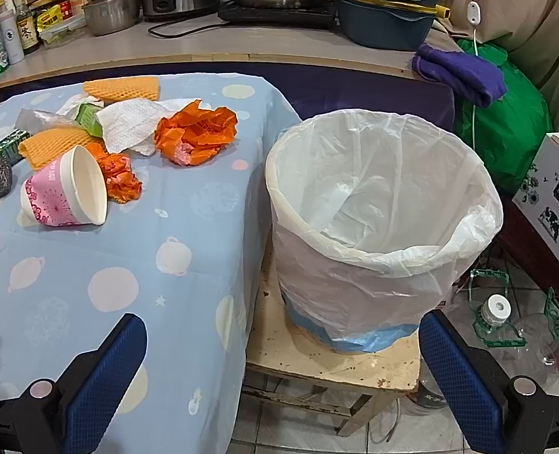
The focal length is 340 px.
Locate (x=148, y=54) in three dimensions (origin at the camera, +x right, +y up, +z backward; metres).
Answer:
(-0.270, 0.353, -0.591)

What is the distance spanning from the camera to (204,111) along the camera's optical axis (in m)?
0.353

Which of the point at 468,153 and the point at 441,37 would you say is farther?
the point at 441,37

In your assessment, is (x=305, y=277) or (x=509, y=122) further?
(x=509, y=122)

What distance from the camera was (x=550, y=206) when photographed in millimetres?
595

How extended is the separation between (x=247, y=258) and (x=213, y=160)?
12.6 cm

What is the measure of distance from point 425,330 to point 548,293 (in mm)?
709

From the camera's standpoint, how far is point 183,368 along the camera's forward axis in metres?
0.227

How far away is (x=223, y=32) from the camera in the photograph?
67.2 cm

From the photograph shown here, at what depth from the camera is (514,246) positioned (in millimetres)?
682

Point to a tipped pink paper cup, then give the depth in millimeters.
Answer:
(64, 192), 272 millimeters

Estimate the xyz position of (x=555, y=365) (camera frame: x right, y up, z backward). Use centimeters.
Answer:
(63.5, -32.3, -53.4)

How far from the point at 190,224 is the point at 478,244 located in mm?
266

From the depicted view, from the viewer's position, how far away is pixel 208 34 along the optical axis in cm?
66.5

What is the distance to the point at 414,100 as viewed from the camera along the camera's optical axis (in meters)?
0.660

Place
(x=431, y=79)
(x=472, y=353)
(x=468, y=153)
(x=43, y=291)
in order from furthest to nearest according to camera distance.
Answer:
(x=431, y=79) > (x=468, y=153) > (x=43, y=291) > (x=472, y=353)

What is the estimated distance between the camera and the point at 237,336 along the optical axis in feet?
1.001

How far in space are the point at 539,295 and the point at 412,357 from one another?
102.4cm

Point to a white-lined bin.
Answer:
(382,222)
